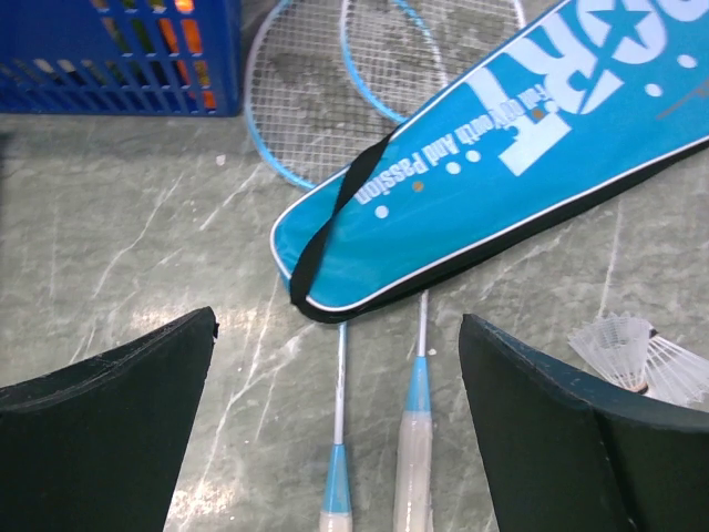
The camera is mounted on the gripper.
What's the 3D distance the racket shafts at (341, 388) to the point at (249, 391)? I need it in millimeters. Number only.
76
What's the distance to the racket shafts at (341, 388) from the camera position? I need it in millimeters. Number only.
358
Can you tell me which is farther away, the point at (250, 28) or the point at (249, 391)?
point at (250, 28)
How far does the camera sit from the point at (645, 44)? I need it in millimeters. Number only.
452
